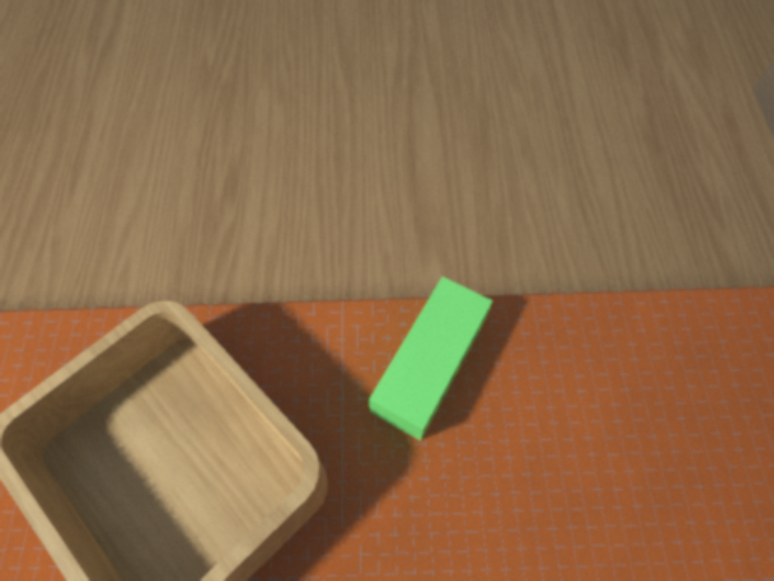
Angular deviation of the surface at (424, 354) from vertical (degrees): 90°
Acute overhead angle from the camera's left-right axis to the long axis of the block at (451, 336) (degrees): 60°
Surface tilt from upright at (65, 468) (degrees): 90°
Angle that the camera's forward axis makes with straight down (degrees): 27°
